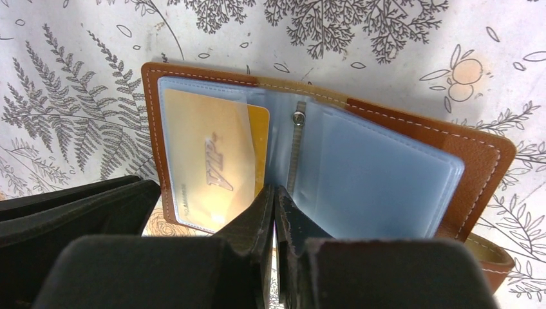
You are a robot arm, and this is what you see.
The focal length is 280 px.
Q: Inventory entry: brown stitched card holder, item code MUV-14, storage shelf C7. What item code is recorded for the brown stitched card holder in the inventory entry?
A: MUV-14
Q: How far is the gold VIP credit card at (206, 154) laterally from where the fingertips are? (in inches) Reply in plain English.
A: Around 1.4 inches to the left.
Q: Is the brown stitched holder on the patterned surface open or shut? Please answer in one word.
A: Open
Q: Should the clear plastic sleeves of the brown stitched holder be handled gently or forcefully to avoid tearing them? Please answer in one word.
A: Gently
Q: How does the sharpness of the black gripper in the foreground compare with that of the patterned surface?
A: The gripper appears blurrier.
